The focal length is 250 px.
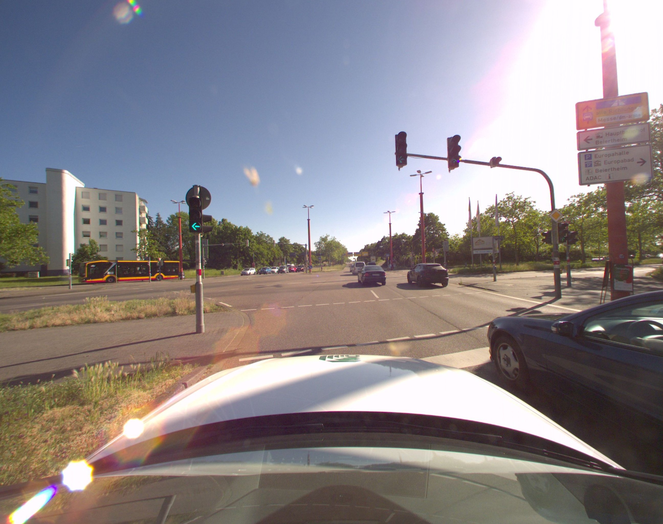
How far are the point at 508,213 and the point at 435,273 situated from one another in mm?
27190

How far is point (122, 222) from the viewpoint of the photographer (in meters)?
55.6

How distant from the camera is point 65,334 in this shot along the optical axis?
618cm

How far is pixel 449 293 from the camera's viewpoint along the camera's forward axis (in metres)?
12.3

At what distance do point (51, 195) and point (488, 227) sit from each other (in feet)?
294

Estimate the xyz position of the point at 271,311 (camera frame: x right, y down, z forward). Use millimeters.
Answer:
(-2224, 1718, 8503)

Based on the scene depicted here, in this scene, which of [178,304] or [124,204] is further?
[124,204]

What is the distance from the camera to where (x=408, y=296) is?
1165 cm

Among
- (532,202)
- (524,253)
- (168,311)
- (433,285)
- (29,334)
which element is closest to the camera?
(29,334)

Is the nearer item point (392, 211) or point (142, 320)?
point (142, 320)

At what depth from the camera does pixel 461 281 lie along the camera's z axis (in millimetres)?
19112

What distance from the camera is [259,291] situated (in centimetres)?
1471

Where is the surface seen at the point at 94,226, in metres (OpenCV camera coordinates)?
(-51.88, -7.21, 53.16)

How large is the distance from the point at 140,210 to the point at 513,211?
76293 mm

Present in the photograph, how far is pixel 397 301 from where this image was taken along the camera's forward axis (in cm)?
1033

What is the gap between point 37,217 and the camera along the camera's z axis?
49.2m

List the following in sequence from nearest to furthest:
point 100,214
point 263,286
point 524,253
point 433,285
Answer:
point 433,285 → point 263,286 → point 100,214 → point 524,253

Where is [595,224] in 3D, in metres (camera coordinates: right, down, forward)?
(41.28, -5.72, 39.46)

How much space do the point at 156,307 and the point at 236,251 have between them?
57447mm

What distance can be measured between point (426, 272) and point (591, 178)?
325 inches

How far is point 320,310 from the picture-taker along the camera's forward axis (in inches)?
333

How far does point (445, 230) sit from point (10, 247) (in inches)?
3057

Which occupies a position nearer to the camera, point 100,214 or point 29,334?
point 29,334
